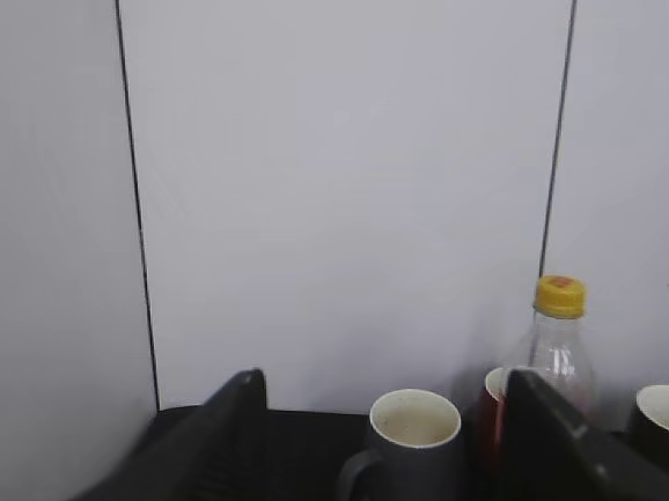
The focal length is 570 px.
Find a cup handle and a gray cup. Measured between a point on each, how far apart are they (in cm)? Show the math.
Cup handle: pixel (361, 462), depth ≈ 44.6 cm
Gray cup: pixel (412, 468), depth ≈ 43.3 cm
Offset in the image plane ≈ 3.9 cm
Depth offset = 44.6 - 43.3 = 1.3 cm
Straight-line distance = √(offset in the image plane² + depth offset²) = √(3.9² + 1.3²) = 4.1 cm
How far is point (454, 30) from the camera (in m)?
0.50
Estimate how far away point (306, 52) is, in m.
0.51
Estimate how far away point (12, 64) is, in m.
0.39
